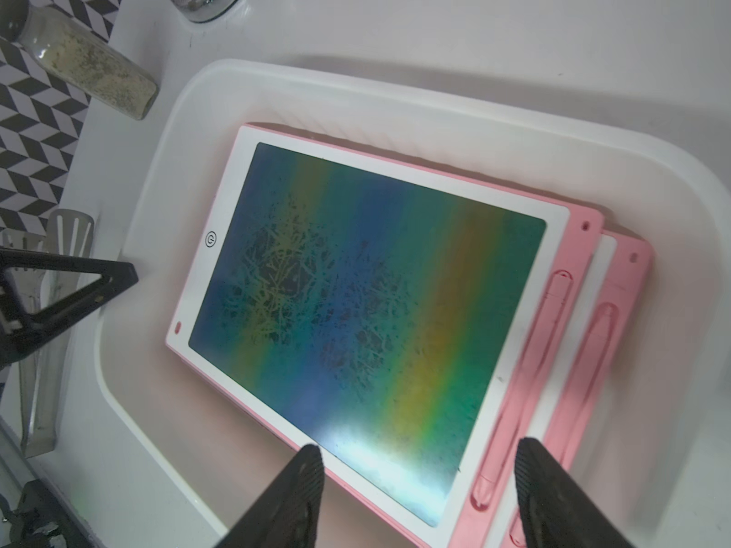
Of the two, the spot at (x=393, y=339) and the spot at (x=350, y=116), which one is farther back?
The farther one is the spot at (x=350, y=116).
the depth at the spot at (x=203, y=140)? No need to be exact.
Depth: 27 centimeters.
Is the spot at (x=244, y=96) more remote from the camera than the spot at (x=65, y=450)? Write 1 for yes and 0 for no.
0
Is the spot at (x=57, y=106) out past 76 centimeters from the camera? Write 1 for yes and 0 for no.
0
Can you tell if the spot at (x=114, y=184) is more than 60 centimeters away from the camera? Write 1 for yes and 0 for no.
0
